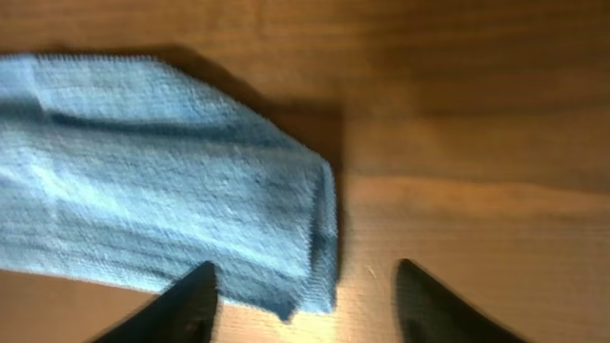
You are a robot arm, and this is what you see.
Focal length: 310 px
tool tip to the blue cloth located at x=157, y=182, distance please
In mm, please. About 83 millimetres
